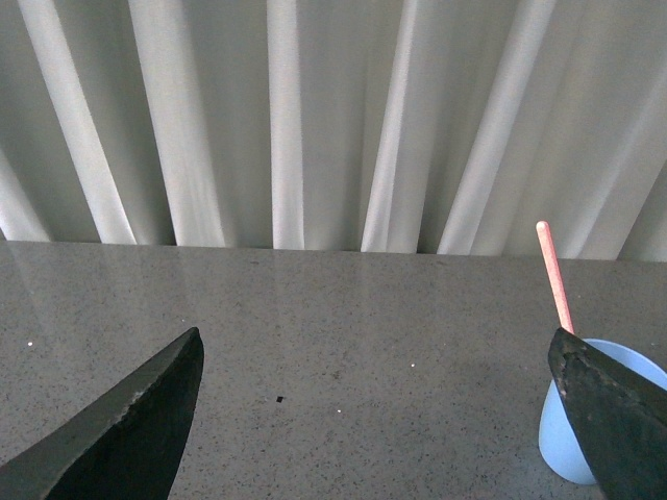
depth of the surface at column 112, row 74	20.2 in
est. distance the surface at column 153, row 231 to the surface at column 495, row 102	20.4 in
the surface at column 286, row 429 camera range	14.9 in
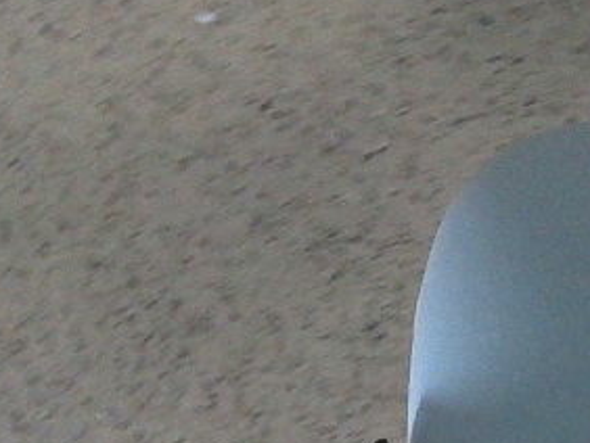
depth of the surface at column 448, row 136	9.4 in
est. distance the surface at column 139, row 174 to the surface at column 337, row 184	2.4 in
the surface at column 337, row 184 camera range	9.6 in
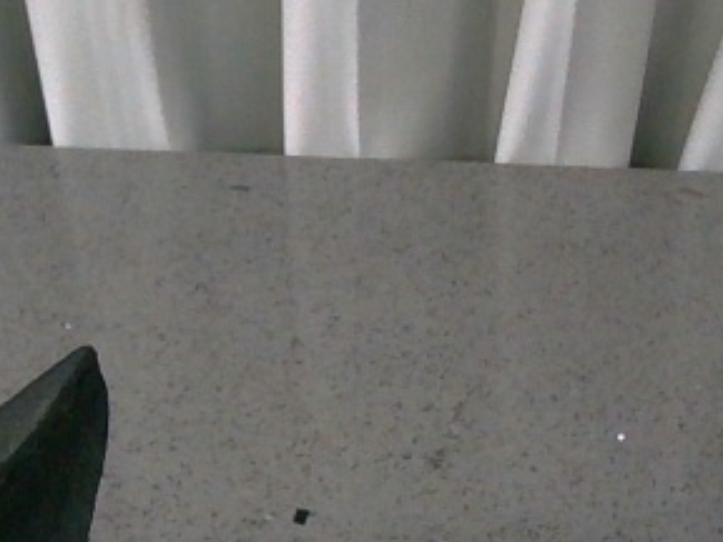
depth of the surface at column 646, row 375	19.0 in
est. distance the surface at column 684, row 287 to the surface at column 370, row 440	7.9 in
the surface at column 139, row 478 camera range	17.3 in
